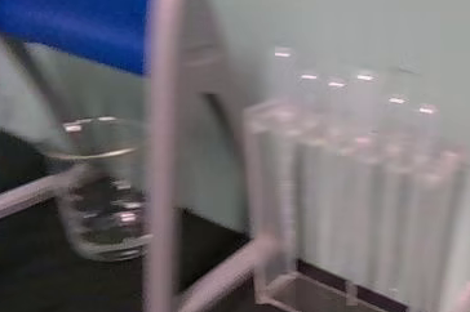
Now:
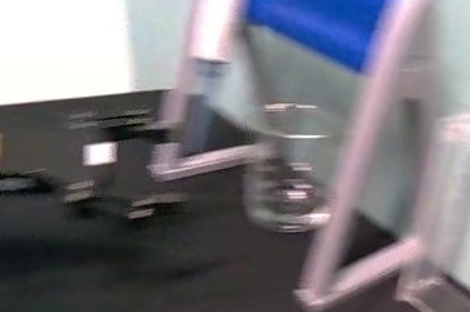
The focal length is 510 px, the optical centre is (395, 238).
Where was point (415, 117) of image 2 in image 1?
[222, 112]
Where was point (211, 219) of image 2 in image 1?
[24, 267]
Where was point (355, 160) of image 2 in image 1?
[161, 172]
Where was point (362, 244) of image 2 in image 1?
[209, 254]
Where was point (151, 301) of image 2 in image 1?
out of view
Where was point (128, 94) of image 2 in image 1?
out of view
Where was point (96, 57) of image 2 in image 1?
out of view
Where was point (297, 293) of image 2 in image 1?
out of view
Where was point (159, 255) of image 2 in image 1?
out of view
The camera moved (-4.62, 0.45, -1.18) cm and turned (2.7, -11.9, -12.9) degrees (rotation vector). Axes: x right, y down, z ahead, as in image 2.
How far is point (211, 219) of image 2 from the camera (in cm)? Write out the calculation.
Match in image 1: (24, 267)
Lens distortion: too large to triangulate
Depth ≈ 54.9 cm
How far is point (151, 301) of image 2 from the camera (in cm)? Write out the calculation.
Match in image 1: out of view, so can't triangulate
Depth ≈ 43.7 cm
